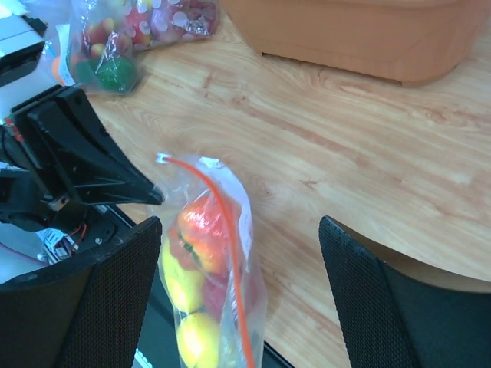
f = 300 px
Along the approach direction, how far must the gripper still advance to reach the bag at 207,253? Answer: About 4.9 centimetres.
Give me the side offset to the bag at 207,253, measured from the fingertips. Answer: 3.1 centimetres to the left.
